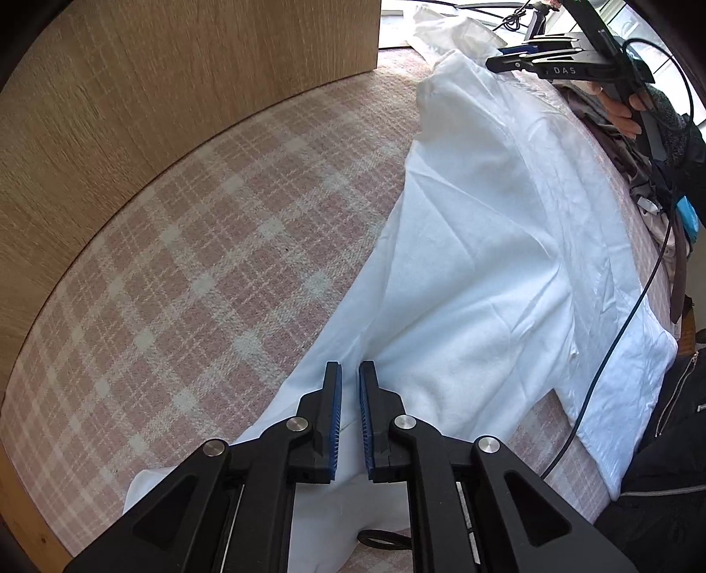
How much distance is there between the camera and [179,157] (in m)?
0.156

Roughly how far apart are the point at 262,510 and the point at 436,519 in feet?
0.115

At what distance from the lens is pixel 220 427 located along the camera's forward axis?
129mm

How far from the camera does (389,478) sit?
6.1cm

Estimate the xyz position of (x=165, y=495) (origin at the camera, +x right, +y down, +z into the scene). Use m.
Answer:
(-0.043, 0.047, 0.040)

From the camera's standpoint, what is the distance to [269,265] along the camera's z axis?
0.149m

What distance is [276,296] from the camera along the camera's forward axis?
0.482 feet

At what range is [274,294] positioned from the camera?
0.147m

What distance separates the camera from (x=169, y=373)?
0.130 m

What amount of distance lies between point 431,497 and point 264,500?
0.116 ft

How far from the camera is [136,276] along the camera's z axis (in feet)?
0.443

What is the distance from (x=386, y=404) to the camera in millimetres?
84

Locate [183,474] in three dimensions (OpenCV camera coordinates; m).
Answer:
(-0.041, 0.044, 0.047)

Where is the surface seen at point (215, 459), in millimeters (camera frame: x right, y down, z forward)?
(-34, 42, 54)
